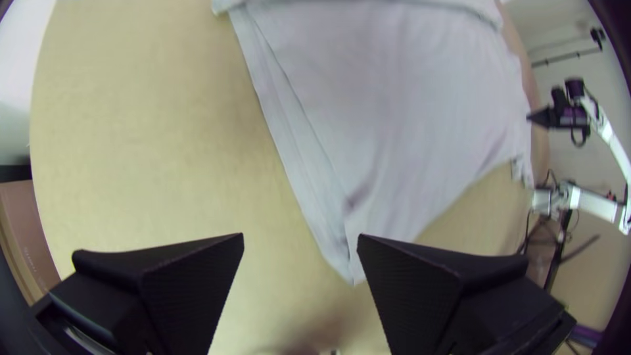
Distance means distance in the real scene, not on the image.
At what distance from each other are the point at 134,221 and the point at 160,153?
69 millimetres

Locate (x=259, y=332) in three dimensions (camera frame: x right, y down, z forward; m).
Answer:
(-0.044, 0.161, 0.198)

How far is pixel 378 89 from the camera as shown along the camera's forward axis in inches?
8.58

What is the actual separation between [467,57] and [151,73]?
0.45 metres

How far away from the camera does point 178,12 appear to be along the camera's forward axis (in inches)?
6.43

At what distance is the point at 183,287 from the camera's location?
0.06 m

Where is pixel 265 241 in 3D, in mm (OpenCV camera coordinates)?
(-32, 55, 197)

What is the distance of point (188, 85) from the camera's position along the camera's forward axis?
0.572 feet

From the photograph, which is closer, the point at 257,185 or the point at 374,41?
the point at 257,185

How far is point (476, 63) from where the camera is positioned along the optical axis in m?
0.27

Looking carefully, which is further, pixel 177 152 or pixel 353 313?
pixel 353 313

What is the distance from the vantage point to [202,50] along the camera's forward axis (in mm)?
175

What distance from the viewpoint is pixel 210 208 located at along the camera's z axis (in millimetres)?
184

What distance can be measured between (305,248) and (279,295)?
0.06 metres

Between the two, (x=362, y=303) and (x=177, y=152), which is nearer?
(x=177, y=152)

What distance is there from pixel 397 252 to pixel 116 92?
0.26 m

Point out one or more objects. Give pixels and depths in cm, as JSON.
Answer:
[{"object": "cloth", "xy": [394, 119], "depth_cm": 22.4}]

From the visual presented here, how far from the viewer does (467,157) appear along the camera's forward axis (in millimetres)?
259
